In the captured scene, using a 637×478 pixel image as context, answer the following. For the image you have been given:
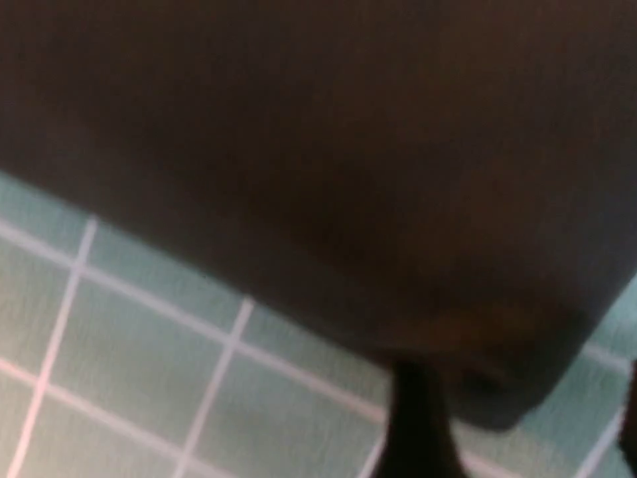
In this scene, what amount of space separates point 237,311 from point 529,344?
0.08m

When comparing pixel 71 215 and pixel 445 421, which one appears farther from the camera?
pixel 71 215

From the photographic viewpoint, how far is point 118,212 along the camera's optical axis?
16.5 cm

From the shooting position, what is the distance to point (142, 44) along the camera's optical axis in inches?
5.79

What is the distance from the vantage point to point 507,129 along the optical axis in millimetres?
138

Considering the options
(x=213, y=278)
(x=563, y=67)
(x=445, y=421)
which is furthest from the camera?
(x=213, y=278)

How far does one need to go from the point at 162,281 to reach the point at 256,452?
0.06m

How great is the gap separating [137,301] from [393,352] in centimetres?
7.4

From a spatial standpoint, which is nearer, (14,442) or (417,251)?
(417,251)

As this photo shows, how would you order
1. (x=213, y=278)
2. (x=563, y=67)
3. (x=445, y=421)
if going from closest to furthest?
(x=445, y=421) < (x=563, y=67) < (x=213, y=278)

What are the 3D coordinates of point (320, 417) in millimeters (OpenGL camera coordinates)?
(0, -50, -168)

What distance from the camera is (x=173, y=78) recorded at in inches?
5.83

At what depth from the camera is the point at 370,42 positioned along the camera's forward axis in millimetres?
140

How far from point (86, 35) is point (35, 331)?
3.48 inches

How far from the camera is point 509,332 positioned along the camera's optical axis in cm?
14.8

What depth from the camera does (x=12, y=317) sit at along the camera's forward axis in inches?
7.11

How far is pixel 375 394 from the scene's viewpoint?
16.4 cm

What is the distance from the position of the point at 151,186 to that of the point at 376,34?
0.07 meters

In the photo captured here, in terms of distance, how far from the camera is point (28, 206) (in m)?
0.17

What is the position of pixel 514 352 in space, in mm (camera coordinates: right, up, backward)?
(48, -28, -149)

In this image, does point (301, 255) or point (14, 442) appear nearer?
point (301, 255)

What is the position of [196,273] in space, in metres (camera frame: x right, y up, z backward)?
(-0.034, -0.010, -0.167)
